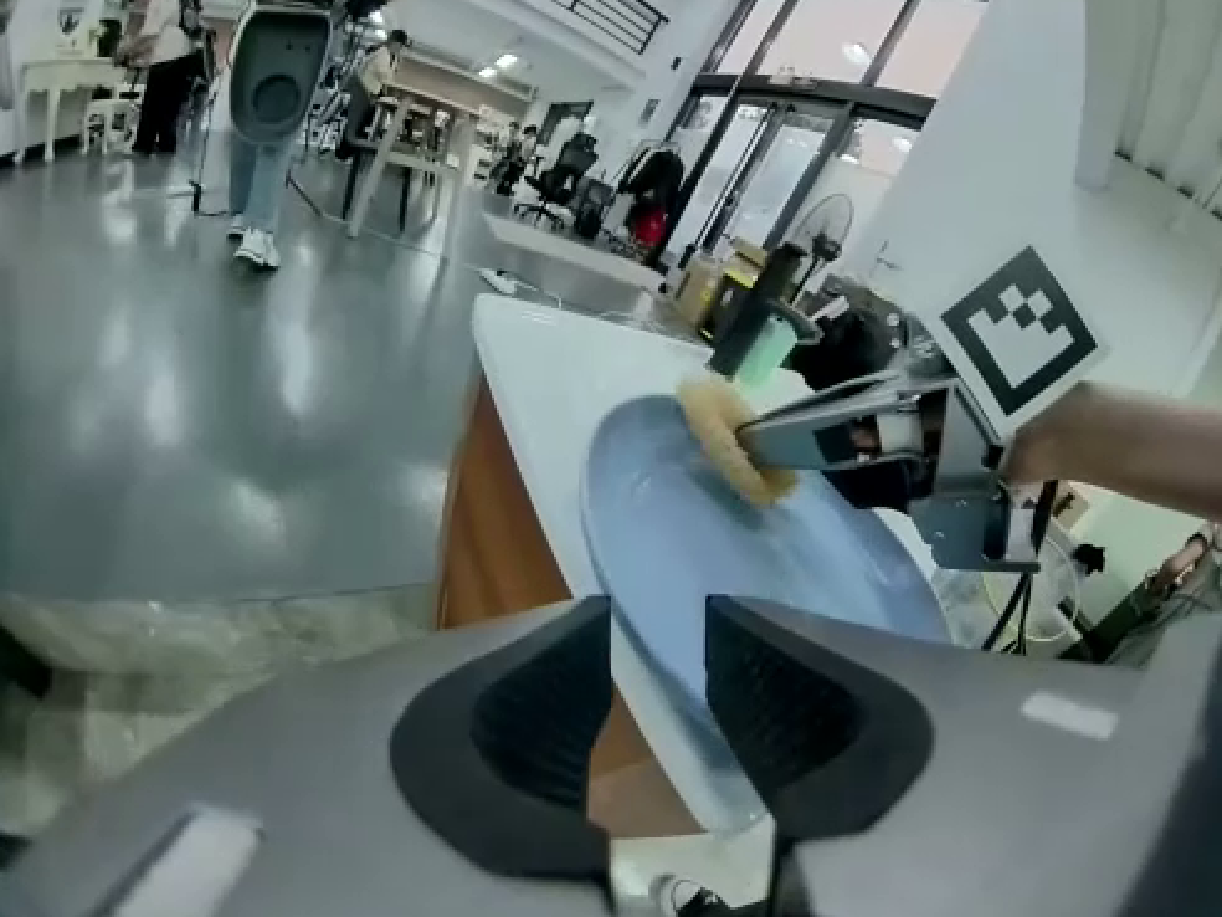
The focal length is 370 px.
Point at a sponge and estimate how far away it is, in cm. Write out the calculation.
Position in the image: (714, 411)
Endpoints: (692, 378), (776, 502)
Size in pixels = sqrt((776 - 692)^2 + (502 - 378)^2) = 150 px
Actual size ≈ 9.0 cm
Distance from the camera = focal length * actual size / size in pixels = 370 * 9.0 / 150 = 22.2 cm
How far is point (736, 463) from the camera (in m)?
0.217
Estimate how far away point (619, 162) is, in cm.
424.1
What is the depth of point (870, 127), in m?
2.463
